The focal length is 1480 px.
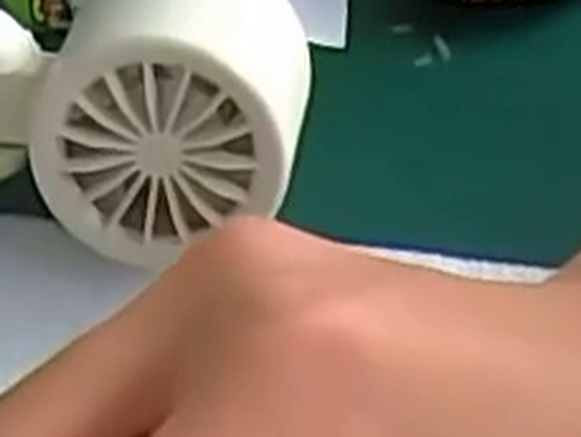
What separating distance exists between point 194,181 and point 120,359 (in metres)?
0.108

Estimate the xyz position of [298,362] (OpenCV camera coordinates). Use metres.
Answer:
(0.001, 0.018, 0.184)

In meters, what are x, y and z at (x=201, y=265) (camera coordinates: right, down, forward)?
(-0.012, 0.006, 0.204)

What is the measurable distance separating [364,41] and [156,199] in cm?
10.9

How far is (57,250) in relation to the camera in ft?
1.064

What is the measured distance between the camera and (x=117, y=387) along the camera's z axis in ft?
0.659

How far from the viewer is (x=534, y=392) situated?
8.16 inches

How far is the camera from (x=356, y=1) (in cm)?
40.7

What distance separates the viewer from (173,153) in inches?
11.97

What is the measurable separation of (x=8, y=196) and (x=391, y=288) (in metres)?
0.152

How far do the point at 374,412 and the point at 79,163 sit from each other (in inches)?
5.34

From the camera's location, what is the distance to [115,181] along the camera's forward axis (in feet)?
1.015

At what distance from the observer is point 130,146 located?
304mm

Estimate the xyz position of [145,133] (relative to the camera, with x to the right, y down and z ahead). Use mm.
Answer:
(-30, -17, 302)

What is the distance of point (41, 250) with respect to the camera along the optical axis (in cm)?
32.6

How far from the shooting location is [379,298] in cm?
19.8
